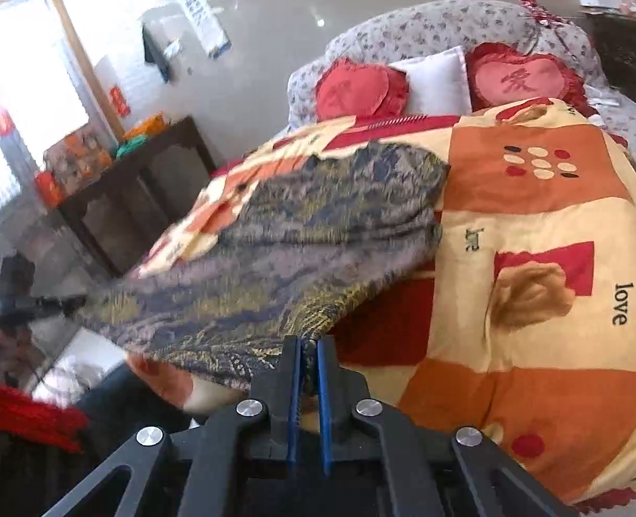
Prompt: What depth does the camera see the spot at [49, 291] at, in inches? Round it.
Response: 70 in

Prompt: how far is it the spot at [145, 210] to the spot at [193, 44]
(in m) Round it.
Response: 1.41 m

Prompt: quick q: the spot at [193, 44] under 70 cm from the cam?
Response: No

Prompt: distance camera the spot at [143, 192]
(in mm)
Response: 2339 mm

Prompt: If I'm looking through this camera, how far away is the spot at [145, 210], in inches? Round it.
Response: 93 in

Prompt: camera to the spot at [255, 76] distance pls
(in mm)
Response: 1577 mm

